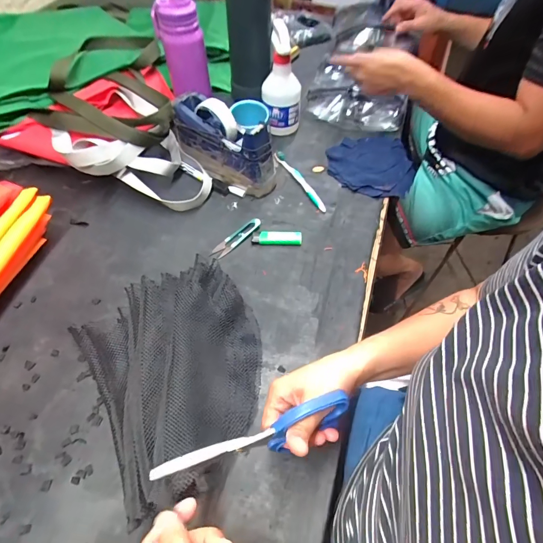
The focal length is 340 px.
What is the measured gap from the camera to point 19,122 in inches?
23.13

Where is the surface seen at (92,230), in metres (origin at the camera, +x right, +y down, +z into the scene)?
(-0.301, -0.069, 0.575)

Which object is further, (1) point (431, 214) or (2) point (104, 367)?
(1) point (431, 214)

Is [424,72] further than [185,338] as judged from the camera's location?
Yes

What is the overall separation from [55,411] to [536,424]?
470 mm

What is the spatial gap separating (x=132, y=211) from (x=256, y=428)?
41.6 centimetres

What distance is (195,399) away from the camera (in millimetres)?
394

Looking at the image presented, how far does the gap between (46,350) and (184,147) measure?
0.41 metres

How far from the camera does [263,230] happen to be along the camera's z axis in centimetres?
56.8

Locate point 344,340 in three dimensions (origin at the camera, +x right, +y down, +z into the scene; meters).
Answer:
(0.099, 0.094, 0.461)

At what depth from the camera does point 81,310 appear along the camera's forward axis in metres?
0.49

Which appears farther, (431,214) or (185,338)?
(431,214)

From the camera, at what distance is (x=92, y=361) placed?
0.44 metres

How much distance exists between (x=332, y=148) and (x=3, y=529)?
29.08 inches

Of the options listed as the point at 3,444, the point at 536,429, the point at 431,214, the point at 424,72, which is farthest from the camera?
the point at 431,214

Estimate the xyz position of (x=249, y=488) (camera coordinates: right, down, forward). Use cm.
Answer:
(-2.4, 23.3, 36.7)

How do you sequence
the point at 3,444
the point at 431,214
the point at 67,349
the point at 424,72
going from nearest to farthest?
1. the point at 3,444
2. the point at 67,349
3. the point at 424,72
4. the point at 431,214

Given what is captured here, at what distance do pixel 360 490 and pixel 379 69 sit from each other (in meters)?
0.66

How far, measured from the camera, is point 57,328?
47.3cm

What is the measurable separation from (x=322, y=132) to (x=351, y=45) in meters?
0.33

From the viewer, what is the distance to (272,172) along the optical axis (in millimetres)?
617

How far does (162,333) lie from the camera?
427mm

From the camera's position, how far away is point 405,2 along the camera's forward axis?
0.87 meters
